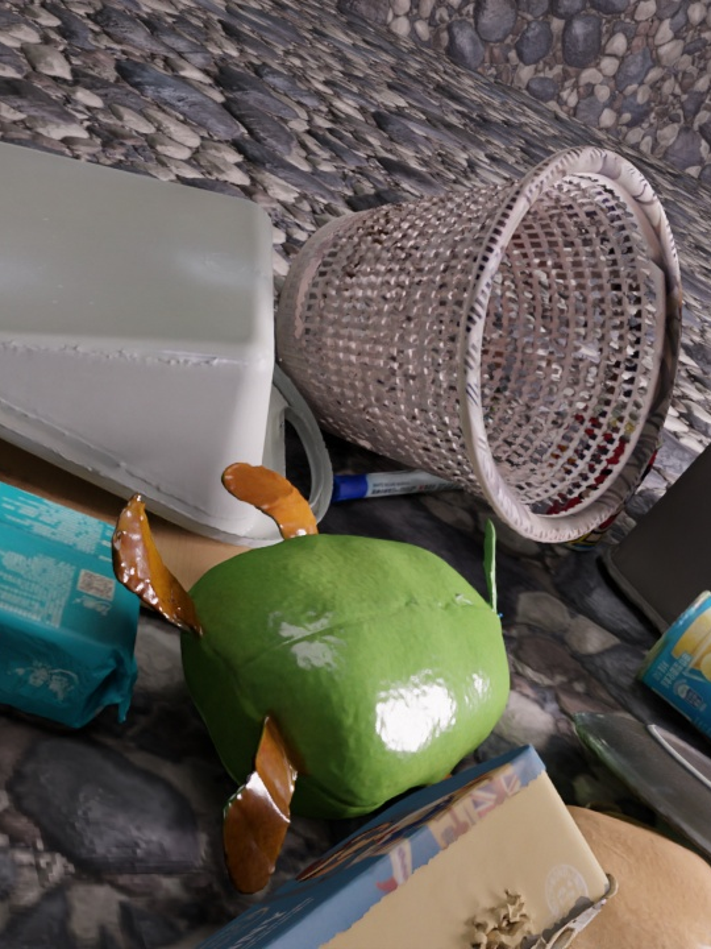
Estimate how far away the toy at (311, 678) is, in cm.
52.5
